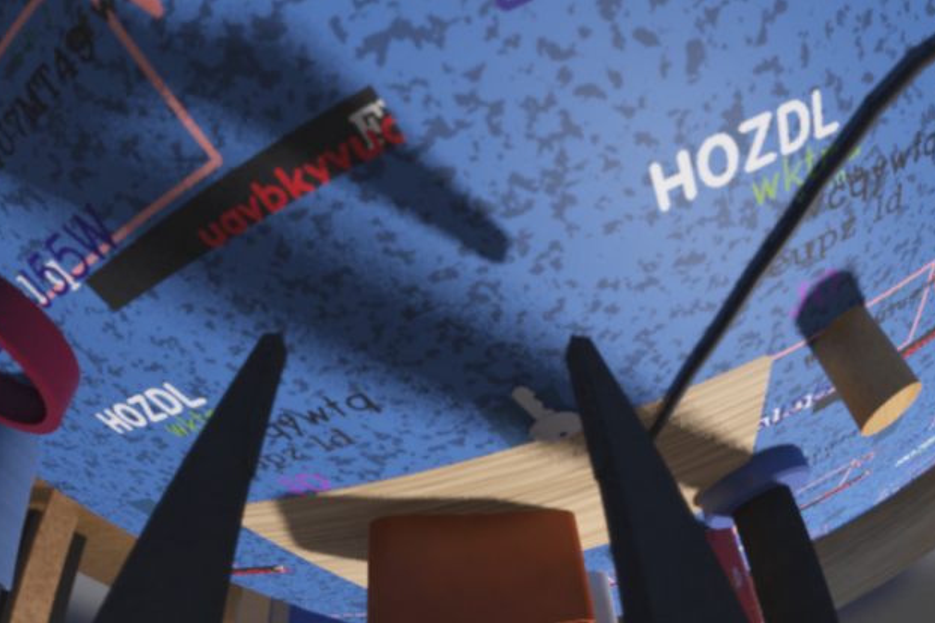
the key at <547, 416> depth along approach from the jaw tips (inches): 1.0
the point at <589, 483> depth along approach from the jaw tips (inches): 1.3
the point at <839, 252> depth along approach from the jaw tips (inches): 1.3
